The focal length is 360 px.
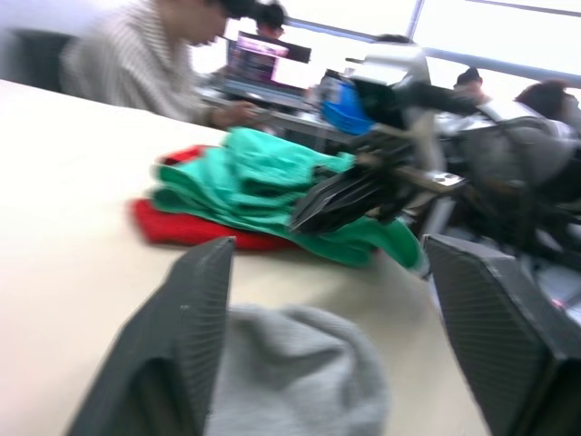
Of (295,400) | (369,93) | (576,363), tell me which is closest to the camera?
(576,363)

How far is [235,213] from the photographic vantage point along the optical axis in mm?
296

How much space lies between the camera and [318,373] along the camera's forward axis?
6.46 inches

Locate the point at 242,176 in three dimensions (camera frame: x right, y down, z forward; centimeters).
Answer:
(-4.2, -3.7, 32.4)

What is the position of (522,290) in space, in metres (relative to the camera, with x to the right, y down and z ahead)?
(0.044, 0.014, 0.067)

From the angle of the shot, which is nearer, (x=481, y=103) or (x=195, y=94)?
(x=481, y=103)

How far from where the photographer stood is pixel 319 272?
10.98 inches

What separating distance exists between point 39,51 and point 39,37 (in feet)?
0.096

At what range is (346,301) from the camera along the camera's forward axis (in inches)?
10.09

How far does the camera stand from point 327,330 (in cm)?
17.7

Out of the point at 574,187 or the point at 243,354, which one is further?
the point at 574,187

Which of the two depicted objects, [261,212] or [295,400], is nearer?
[295,400]

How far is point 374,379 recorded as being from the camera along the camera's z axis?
17.4cm

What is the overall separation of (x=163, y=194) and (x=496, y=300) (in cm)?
28.1

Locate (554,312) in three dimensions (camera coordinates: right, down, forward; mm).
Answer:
(48, 17, 63)

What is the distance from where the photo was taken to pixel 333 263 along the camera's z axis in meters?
0.298

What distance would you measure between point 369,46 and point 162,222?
198 millimetres

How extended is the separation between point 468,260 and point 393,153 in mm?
170

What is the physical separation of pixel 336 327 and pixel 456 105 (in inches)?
5.99

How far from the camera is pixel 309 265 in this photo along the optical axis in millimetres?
284

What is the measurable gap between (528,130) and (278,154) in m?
0.233

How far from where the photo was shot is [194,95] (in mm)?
938

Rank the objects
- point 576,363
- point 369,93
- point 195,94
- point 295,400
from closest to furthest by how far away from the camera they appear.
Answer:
1. point 576,363
2. point 295,400
3. point 369,93
4. point 195,94
